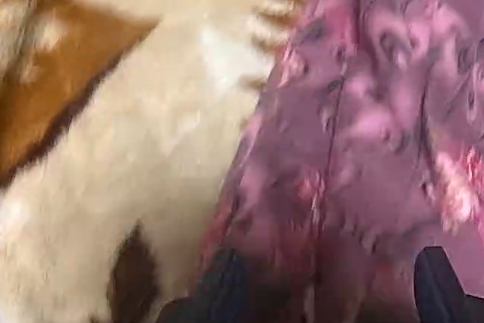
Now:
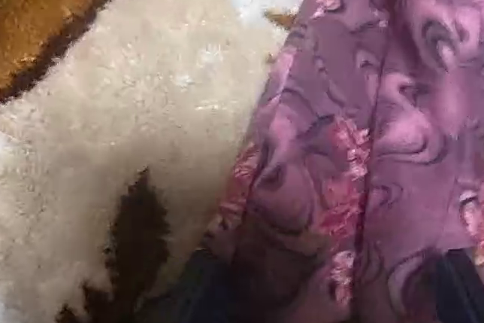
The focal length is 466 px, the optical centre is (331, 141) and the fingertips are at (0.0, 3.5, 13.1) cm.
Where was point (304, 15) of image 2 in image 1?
[273, 81]
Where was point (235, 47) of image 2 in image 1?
[212, 115]
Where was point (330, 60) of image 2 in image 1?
[296, 119]
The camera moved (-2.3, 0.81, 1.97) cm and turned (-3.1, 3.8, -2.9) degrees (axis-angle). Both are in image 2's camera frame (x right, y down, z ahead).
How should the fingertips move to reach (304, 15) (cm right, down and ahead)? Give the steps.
Match in image 1: (273, 81)
Lens distortion: small
Corrected for the turn = (273, 81) rotated by (3.1, -3.8, 2.9) degrees = (244, 51)
Shift in x = 244 - 304 = -60 px
Pixels from centre = 244 - 331 = -87 px
Depth = (focal length * move right - pixels from centre * move ahead) / shift = (466 * (-2.3) - (-87) * 1.97) / (-60) = (-1071.8 - (-171.39)) / (-60) = -900.41 / (-60) = 15.0 cm
Right of the camera = (x - centre x) * depth / focal length = (304 - 331) * 15.0 / 466 = -0.9 cm
Down from the camera = (y - centre y) * depth / focal length = (15 - 141) * 15.0 / 466 = -4.1 cm
Offset = (right, down, depth) - fingertips = (-0.9, -4.1, 15.0) - (0.0, 3.5, 13.1) = (-0.9, -7.6, 1.9) cm
Between the fingers? no
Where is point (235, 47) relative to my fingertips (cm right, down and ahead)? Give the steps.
Match in image 1: (212, 115)
Lens distortion: small
Corrected for the turn = (212, 115) rotated by (3.1, -3.8, 2.9) degrees = (180, 82)
Shift in x = 180 - 235 = -55 px
Pixels from centre = 180 - 331 = -151 px
Depth = (focal length * move right - pixels from centre * move ahead) / shift = (466 * (-2.3) - (-151) * 1.97) / (-55) = (-1071.8 - (-297.47)) / (-55) = -774.33 / (-55) = 14.1 cm
Right of the camera = (x - centre x) * depth / focal length = (235 - 331) * 14.1 / 466 = -2.9 cm
Down from the camera = (y - centre y) * depth / focal length = (47 - 141) * 14.1 / 466 = -2.8 cm
Offset = (right, down, depth) - fingertips = (-2.9, -2.8, 14.1) - (0.0, 3.5, 13.1) = (-2.9, -6.3, 1.0) cm
Between the fingers? no
